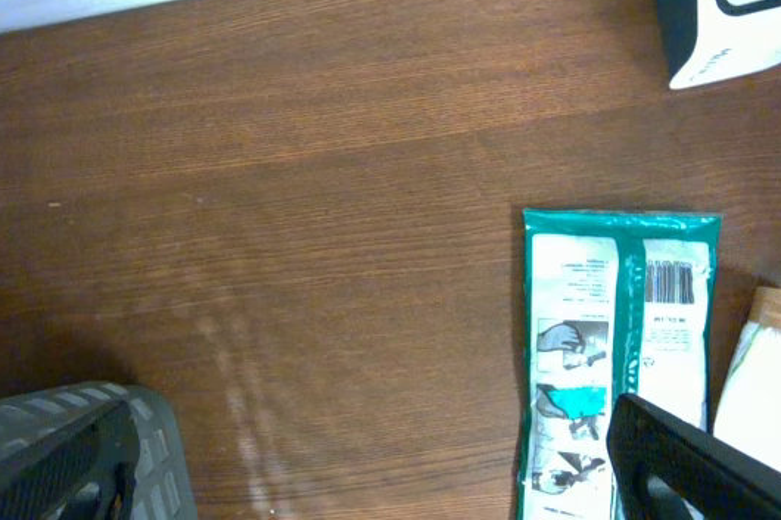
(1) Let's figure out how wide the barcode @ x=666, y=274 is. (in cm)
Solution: 3.2 cm
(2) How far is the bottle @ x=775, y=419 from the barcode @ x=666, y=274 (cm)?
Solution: 11.6 cm
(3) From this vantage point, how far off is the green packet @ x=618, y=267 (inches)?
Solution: 13.6 in
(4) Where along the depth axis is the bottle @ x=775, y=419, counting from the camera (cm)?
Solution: 31.9 cm
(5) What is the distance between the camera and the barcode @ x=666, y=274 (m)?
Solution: 0.344 m
